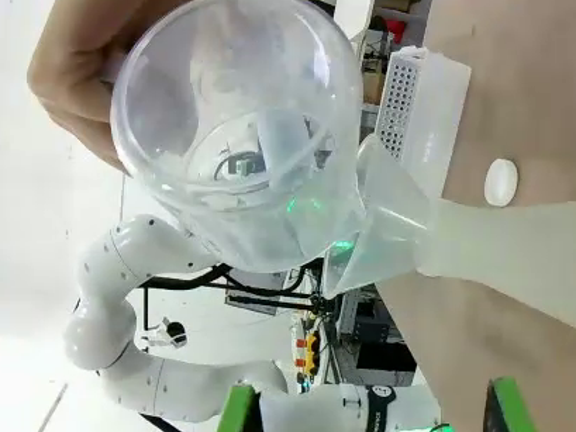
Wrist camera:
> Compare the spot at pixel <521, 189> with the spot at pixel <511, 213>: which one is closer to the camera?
The spot at pixel <511, 213>.
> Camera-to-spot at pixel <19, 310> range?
Approximately 152.0 inches.
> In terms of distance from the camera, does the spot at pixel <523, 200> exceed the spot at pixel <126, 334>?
No.
